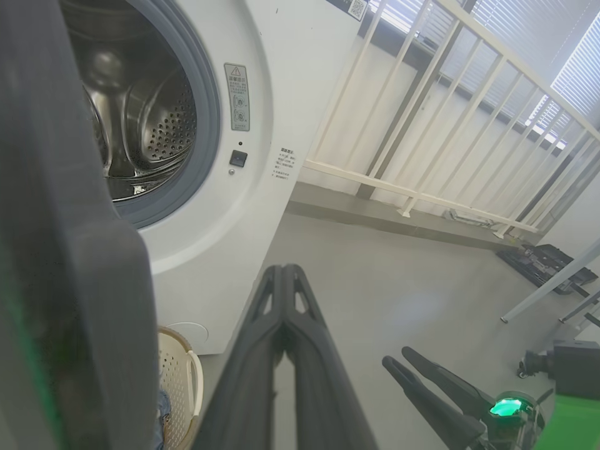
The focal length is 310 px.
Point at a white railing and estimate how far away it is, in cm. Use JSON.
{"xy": [519, 163], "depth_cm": 171.4}
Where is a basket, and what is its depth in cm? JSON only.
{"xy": [180, 363], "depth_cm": 52.8}
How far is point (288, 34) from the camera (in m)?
0.353
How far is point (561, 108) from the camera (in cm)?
156.8
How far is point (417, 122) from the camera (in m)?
1.377
